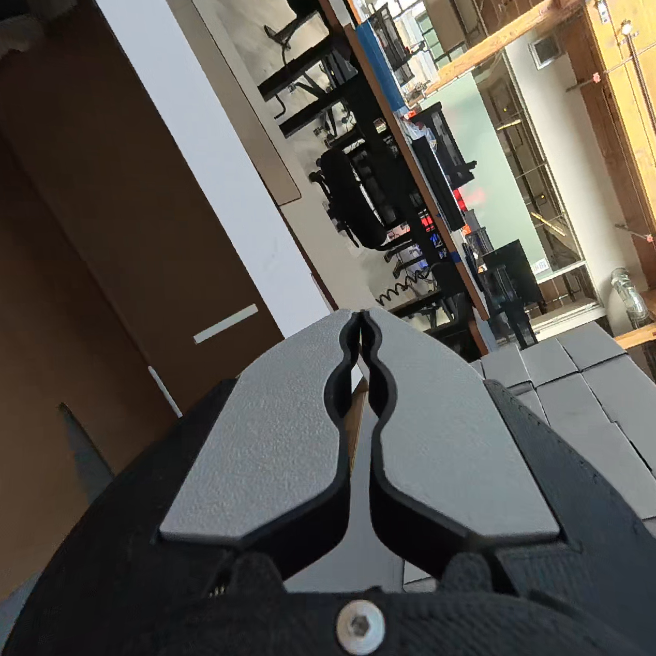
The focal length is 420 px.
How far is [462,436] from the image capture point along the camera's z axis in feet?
0.256

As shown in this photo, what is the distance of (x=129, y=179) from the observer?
188mm

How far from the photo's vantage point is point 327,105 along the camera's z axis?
188.6cm

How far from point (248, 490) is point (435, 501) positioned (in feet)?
0.103

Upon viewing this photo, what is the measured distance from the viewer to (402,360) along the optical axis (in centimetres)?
10.0

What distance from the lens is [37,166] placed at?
0.684 feet

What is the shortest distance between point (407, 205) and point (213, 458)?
181.0 cm

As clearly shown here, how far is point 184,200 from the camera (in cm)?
17.9

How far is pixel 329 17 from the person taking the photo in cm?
148.7

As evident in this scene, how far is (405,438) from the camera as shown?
79mm

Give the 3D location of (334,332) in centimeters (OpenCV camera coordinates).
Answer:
(0.3, 0.2, 11.2)

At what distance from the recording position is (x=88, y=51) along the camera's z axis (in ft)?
0.541

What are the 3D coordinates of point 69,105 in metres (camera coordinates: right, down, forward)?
(-0.104, -0.090, 0.183)

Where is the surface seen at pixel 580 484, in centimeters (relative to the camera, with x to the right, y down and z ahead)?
(4.4, 2.7, 6.8)
